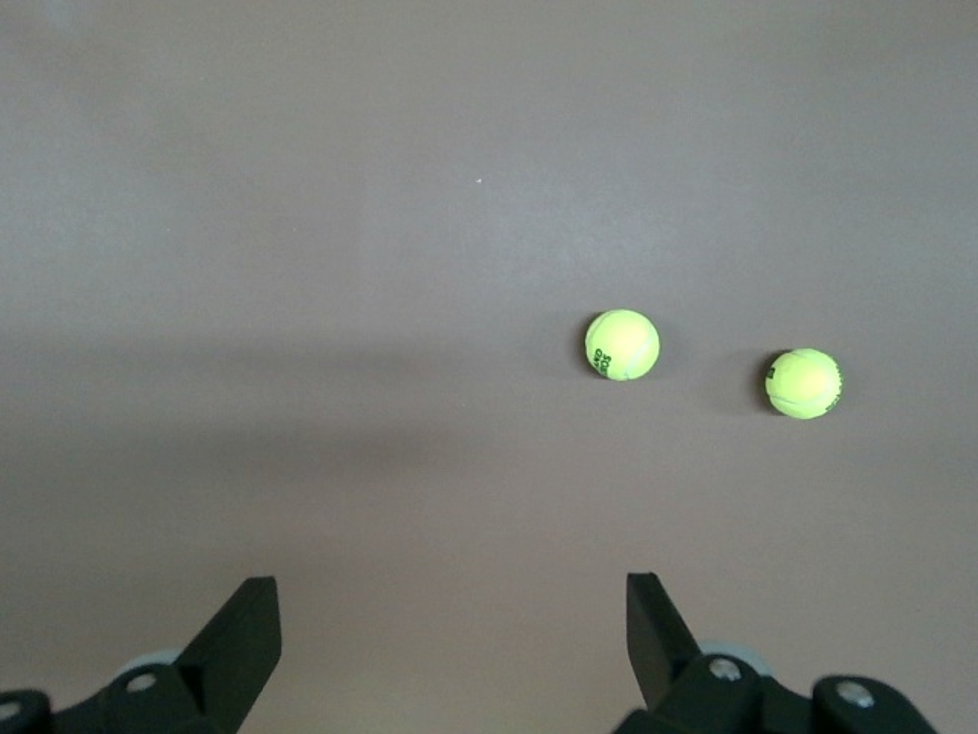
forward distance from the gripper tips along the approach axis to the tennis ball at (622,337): 39.3 cm.
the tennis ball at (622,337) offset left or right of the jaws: 13.5 cm to the right.
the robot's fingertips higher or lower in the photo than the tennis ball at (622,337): Lower.
